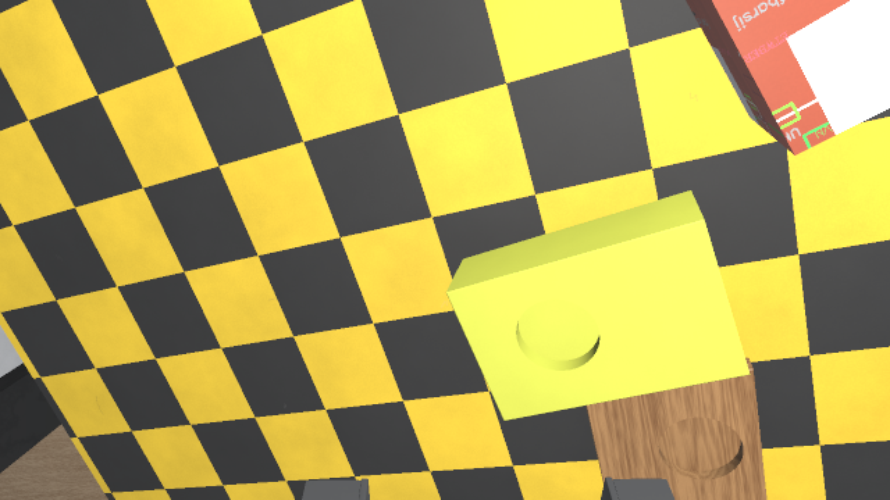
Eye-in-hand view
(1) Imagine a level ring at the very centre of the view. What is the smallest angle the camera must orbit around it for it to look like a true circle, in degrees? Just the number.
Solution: 27
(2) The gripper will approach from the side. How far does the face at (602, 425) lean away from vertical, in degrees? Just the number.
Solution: 90
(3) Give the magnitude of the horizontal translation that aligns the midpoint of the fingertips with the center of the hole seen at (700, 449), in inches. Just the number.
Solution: 5.8
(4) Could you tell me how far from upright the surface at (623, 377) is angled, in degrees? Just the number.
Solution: 90
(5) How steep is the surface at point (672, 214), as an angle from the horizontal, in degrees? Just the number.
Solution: 90
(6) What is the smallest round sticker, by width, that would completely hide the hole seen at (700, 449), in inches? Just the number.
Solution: 1.5
